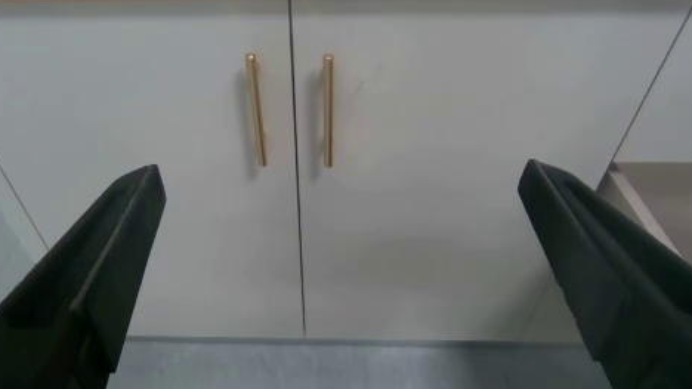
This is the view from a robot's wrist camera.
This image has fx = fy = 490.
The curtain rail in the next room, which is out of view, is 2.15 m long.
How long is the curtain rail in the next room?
The curtain rail is 2.15 m long.
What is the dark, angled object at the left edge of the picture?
A gripper finger
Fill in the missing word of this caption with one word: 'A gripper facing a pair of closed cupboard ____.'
Doors
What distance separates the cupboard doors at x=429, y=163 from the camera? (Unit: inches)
Roughly 25.5 in from the viewpoint.
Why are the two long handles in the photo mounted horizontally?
They aren't; they're roughly vertical.
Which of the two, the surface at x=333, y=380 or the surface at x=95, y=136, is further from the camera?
Looks like the surface at x=333, y=380.
